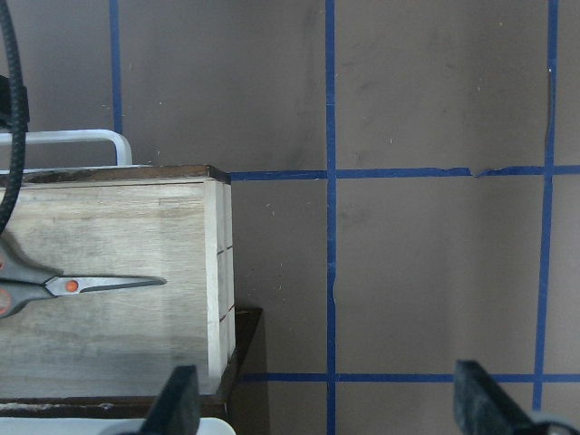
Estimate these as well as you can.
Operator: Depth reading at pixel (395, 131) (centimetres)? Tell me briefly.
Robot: Approximately 45.9 cm.
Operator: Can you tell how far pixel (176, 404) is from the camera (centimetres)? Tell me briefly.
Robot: 11.9 cm or so.
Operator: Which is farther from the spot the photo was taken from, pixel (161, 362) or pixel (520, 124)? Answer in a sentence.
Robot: Pixel (520, 124) is the farther one.
